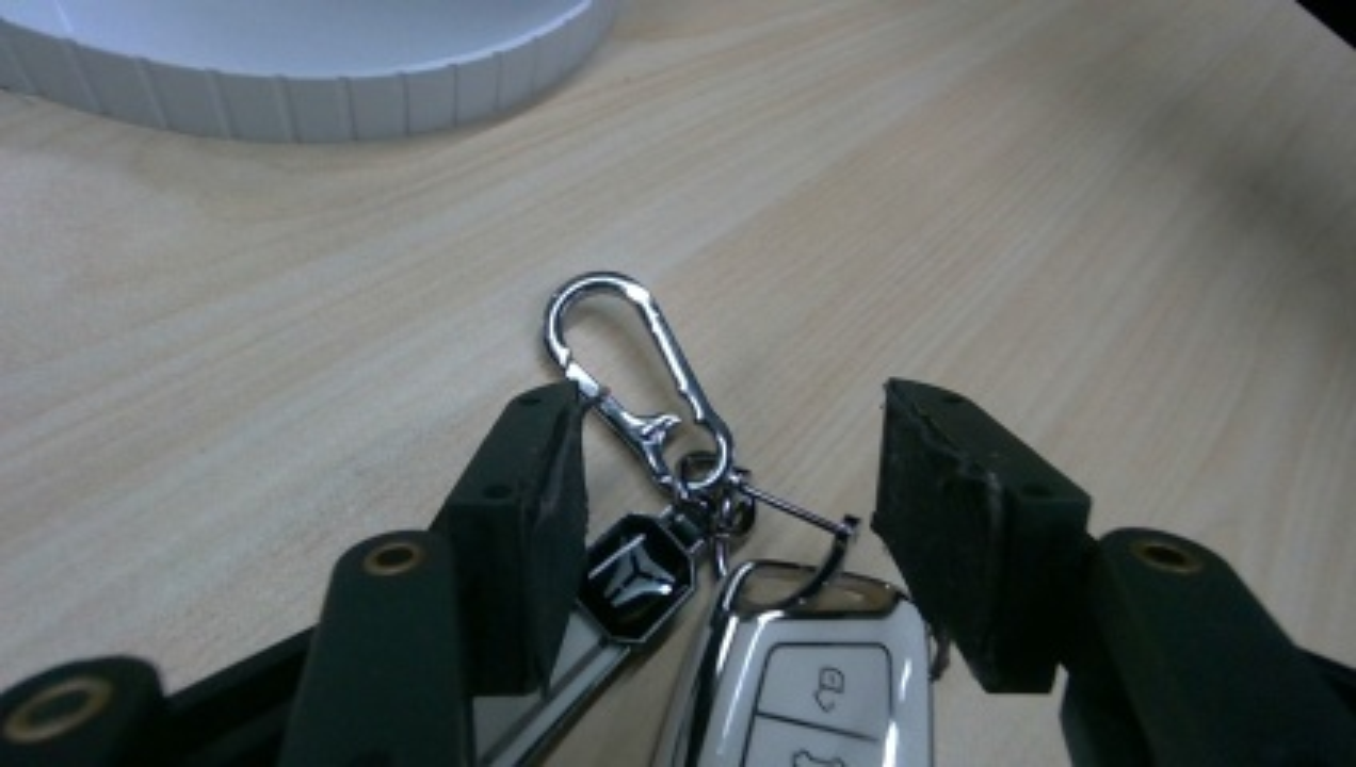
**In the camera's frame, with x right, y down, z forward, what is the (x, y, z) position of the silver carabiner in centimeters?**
(-0.6, 0.8, 12.0)

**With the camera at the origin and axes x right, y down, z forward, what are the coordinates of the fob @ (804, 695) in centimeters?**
(1.7, 4.3, 9.6)

